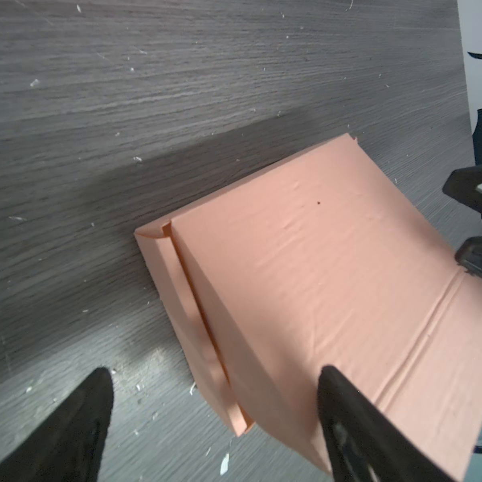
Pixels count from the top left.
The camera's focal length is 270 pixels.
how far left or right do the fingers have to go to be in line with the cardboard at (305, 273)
1.6 inches right
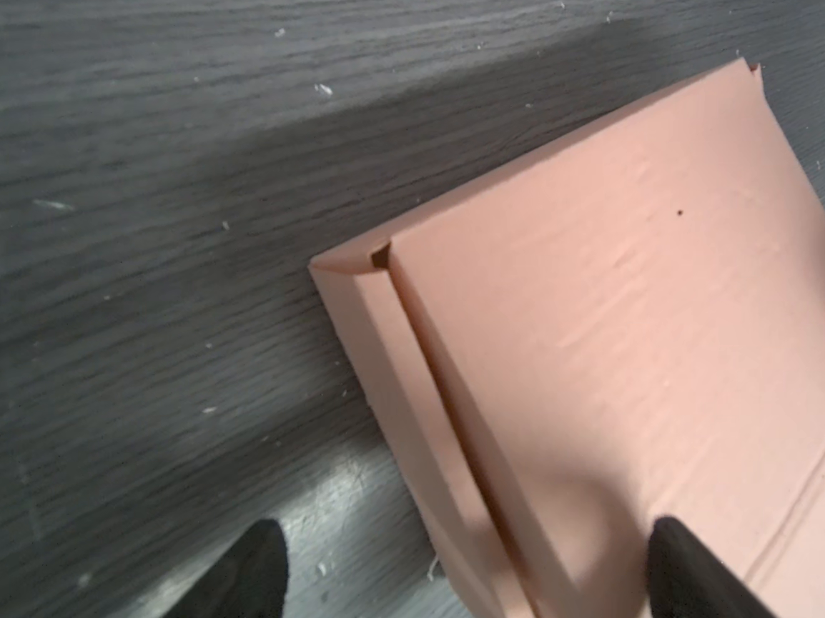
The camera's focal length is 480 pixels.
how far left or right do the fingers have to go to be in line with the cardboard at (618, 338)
1.4 inches right
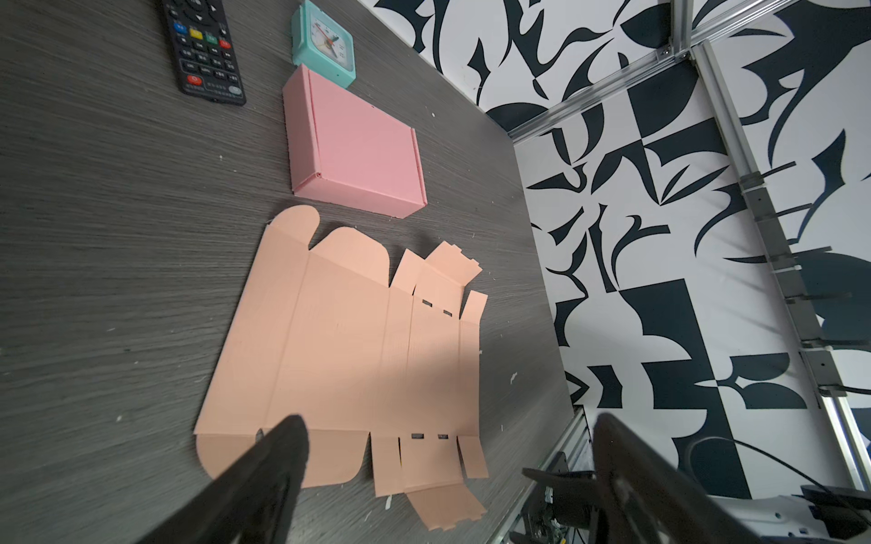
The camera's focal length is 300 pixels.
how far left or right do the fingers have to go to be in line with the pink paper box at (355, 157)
3.4 inches left
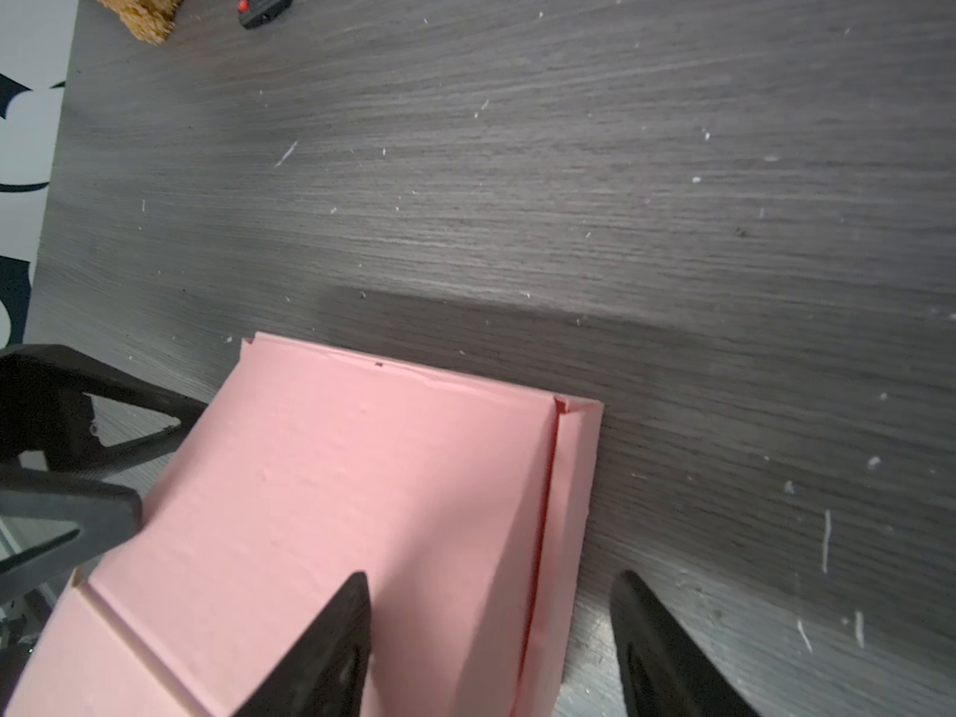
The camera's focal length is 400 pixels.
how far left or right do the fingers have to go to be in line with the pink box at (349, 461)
1.7 inches left
